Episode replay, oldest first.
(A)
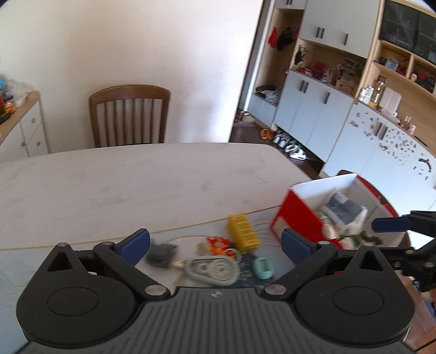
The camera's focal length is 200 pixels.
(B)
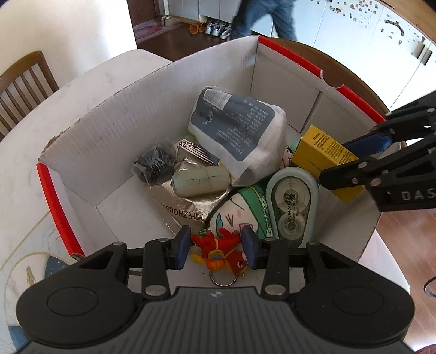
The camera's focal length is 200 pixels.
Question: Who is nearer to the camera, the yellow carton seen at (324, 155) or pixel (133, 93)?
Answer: the yellow carton seen at (324, 155)

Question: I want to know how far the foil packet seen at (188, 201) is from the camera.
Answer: 0.163m

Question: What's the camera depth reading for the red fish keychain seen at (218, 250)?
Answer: 0.137m

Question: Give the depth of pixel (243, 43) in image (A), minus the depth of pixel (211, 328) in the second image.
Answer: 1.014m

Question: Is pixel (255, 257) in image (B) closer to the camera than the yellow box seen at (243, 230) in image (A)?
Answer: yes

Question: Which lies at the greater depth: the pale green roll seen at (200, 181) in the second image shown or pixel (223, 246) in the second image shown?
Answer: the pale green roll seen at (200, 181) in the second image shown

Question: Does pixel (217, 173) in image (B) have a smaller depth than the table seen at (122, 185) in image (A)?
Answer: yes

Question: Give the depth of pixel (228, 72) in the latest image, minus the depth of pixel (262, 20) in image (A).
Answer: -2.006m

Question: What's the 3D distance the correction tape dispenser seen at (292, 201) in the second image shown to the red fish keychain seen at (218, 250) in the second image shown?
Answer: 0.071m

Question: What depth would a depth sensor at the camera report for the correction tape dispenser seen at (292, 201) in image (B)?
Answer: 0.157m

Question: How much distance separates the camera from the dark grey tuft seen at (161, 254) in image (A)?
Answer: 0.281m

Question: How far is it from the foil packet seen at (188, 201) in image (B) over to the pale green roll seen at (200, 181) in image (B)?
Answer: 0.020m

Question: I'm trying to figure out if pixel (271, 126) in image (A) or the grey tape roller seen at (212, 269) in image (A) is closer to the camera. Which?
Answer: the grey tape roller seen at (212, 269) in image (A)

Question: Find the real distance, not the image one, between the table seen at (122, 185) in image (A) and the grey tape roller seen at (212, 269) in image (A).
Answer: 0.258m

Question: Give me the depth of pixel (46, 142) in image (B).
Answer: 0.215m

